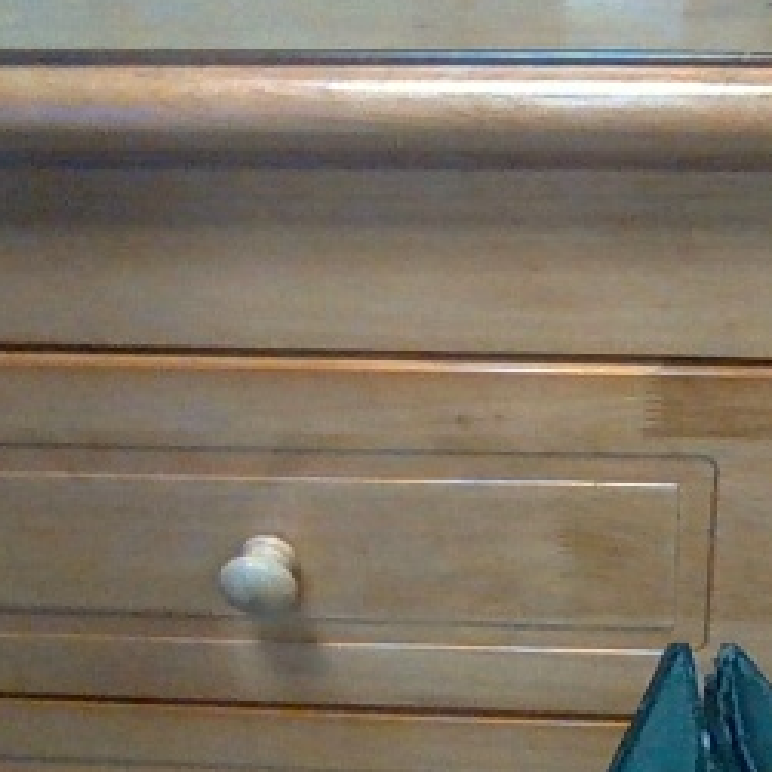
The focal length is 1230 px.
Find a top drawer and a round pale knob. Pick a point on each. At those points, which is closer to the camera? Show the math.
Top drawer: pixel (561, 262), depth ≈ 35.0 cm
Round pale knob: pixel (259, 582), depth ≈ 39.0 cm
Compare the depths: 35.0 < 39.0
Closer to the camera: top drawer
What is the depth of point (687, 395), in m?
0.369
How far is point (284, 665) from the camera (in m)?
0.436
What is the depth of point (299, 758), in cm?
46.2
